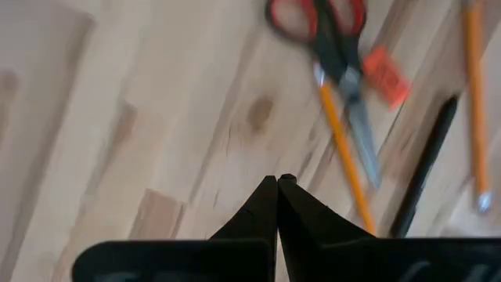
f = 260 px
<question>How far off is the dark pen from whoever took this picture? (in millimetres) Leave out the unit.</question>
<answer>224</answer>
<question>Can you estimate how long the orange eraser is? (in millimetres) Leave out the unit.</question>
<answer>47</answer>
